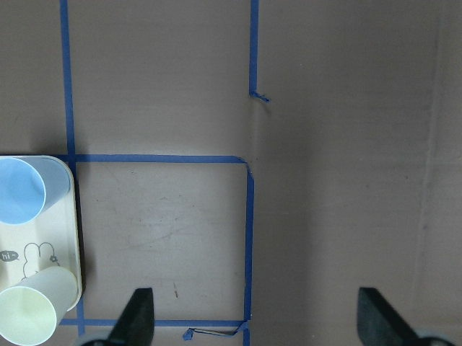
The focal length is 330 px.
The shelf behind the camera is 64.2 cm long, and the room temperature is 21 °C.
Prompt: How far must the end effector travel sideways and vertically to aim directly at the blue cup seen at 22,191? A rough figure will do.
Response: left 11 inches / up 0 inches

Prompt: The blue cup seen at 22,191 is how far from the camera? A rough figure will do.
Response: 17 inches

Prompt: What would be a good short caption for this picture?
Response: Two cups beside a taped grid

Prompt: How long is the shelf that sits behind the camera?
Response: The shelf is 64.2 cm long.

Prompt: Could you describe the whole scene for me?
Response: A camera looks down on a grey-brown surface marked with lines of blue tape. At the left edge, a pale blue cup and a white cup rest on a white tray-like item with a cartoon rabbit on it. Dark gripper fingers poke in along the bottom, and the right side of the surface is empty.

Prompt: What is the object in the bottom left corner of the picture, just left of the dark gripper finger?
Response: It is a white cup lying on its side.

